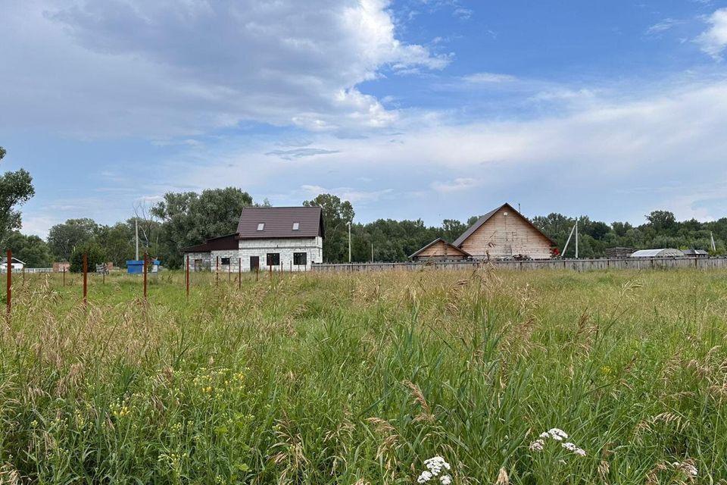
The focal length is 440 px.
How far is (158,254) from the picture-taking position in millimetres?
76062

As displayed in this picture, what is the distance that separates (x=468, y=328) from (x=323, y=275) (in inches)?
531

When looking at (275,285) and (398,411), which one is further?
(275,285)

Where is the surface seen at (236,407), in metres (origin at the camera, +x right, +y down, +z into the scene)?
(-0.78, 1.02, 2.69)

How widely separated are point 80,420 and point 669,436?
12.1 ft

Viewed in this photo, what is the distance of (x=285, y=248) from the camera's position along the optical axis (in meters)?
40.2

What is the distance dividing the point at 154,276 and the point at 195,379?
69.2 feet

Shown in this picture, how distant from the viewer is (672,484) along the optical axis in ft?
7.89

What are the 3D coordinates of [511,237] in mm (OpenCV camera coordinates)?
(12891, -429, 37906)

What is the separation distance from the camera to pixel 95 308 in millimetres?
3873

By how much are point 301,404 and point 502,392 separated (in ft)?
4.11

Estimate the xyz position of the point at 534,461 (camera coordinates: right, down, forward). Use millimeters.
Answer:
(883, 1133, 2250)

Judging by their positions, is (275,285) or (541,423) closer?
(541,423)

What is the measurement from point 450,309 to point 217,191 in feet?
190

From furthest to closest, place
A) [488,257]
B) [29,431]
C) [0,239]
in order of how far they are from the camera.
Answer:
[0,239], [488,257], [29,431]

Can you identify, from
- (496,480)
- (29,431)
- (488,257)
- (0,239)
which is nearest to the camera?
(496,480)

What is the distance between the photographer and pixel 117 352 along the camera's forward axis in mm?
3166

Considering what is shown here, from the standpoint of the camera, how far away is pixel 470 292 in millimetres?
3615

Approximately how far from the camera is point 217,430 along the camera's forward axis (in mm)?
2363

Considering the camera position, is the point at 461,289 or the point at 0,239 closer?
the point at 461,289

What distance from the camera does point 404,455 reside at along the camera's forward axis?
2.38m

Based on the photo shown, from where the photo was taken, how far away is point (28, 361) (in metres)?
3.13

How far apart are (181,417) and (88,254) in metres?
46.5
